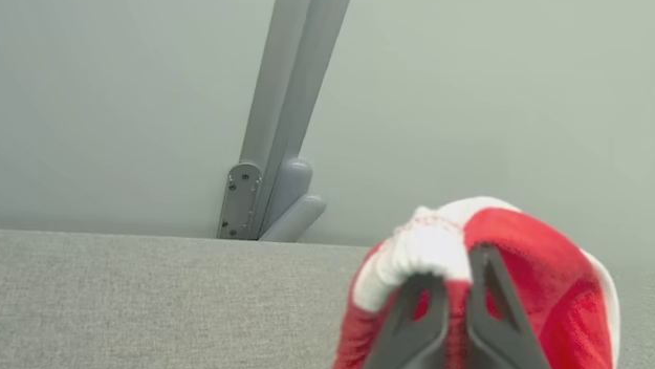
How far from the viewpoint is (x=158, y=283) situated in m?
0.315

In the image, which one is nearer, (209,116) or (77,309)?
(77,309)

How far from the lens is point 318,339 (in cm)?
30.1

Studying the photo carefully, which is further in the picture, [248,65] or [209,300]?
[248,65]

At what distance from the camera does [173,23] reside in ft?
1.731

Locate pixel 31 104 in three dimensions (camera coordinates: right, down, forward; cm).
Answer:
(-27.5, -7.4, 55.4)

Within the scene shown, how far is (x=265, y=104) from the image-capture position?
0.604 metres

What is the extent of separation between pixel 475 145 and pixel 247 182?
0.309 m

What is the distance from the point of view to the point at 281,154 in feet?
2.175

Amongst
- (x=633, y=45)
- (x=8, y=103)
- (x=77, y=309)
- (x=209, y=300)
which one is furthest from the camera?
(x=633, y=45)

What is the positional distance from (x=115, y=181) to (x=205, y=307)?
365 mm

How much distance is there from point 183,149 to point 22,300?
345 mm

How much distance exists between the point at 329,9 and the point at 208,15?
0.391 feet

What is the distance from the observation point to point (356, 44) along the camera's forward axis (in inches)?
23.14

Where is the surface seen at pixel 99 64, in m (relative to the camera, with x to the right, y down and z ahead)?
(-0.209, -0.111, 0.539)

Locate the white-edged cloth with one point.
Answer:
[545,308]

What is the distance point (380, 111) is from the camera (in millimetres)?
647

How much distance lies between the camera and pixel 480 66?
0.629 metres
